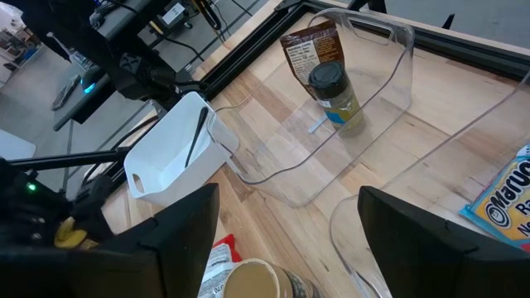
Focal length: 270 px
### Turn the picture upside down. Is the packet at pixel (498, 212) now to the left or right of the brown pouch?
left

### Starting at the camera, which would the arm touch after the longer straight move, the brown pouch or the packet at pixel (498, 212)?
the brown pouch

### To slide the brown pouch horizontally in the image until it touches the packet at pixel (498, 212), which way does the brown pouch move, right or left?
right

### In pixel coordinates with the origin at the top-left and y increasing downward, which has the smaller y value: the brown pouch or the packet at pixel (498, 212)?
the brown pouch

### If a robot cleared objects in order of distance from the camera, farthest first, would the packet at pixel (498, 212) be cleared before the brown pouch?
no

